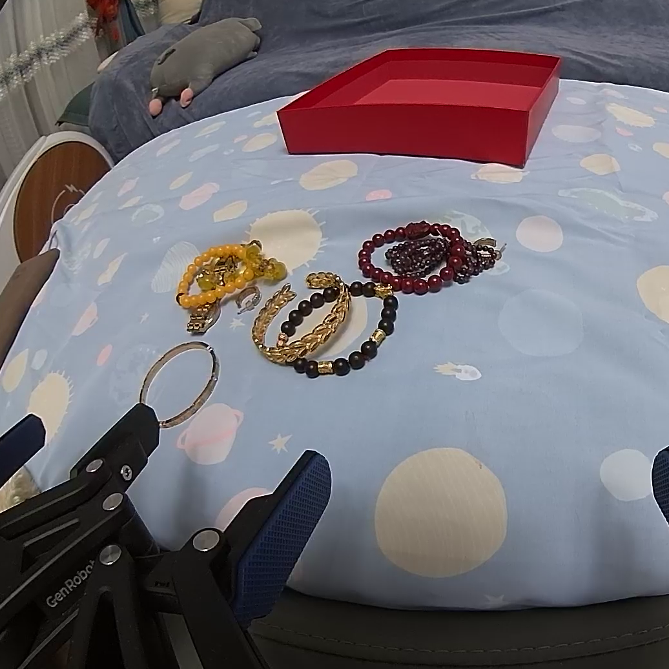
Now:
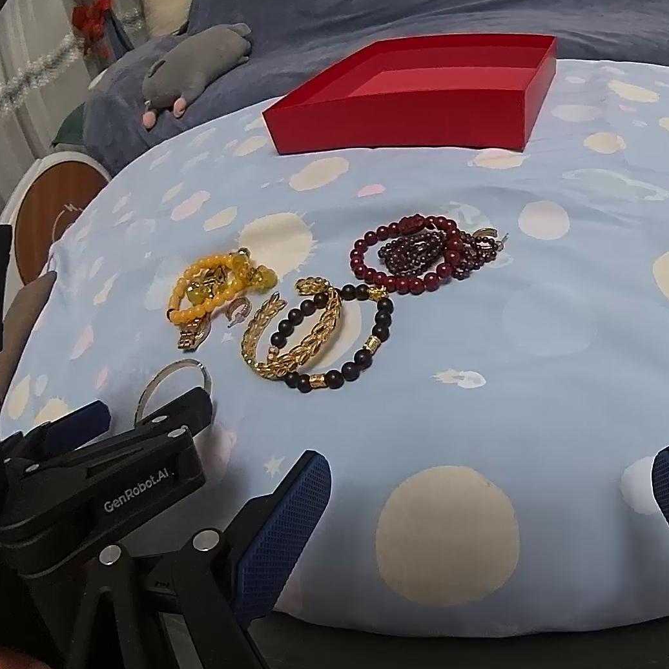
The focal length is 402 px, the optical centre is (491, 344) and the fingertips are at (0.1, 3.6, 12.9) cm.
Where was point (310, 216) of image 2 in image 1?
[321, 214]
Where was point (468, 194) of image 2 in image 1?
[470, 204]
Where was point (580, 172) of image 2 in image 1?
[576, 191]
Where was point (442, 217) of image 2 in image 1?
[446, 225]
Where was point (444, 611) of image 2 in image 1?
[438, 582]
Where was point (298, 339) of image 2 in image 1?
[309, 328]
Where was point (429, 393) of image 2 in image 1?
[429, 383]
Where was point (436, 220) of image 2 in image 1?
[440, 227]
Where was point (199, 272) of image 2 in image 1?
[209, 260]
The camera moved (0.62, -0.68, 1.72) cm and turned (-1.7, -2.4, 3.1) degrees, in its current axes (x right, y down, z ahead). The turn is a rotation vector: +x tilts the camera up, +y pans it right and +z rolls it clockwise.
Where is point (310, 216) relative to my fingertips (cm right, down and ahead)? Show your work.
Match in image 1: (321, 214)
Lens distortion: significant, but it mostly cancels in the depth
Corrected for the turn = (321, 214) rotated by (1.7, 2.4, -3.1) degrees = (332, 212)
Disparity in x = 332 − 310 = 22 px
Pixels from centre = 332 − 491 = -159 px
Depth = (focal length × move right − pixels from centre × move ahead) / disparity = (402 × 0.62 − (-159) × 1.72) / 22 = (249.24 − (-273.48)) / 22 = 522.72 / 22 = 23.8 cm
Right of the camera ≈ -12.1 cm
Down from the camera ≈ -8.5 cm
Offset = (right, down, depth) − fingertips = (-12.1, -8.5, 23.8) − (0.1, 3.6, 12.9) = (-12.2, -12.1, 10.9) cm
Between the fingers? no
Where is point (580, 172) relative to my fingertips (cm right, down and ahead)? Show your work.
Match in image 1: (576, 191)
Lens distortion: too large to triangulate
Depth ≈ 25.5 cm
Right of the camera ≈ 6.2 cm
Down from the camera ≈ -11.9 cm
Offset = (right, down, depth) − fingertips = (6.2, -11.9, 25.5) − (0.1, 3.6, 12.9) = (6.1, -15.5, 12.6) cm
Between the fingers? no
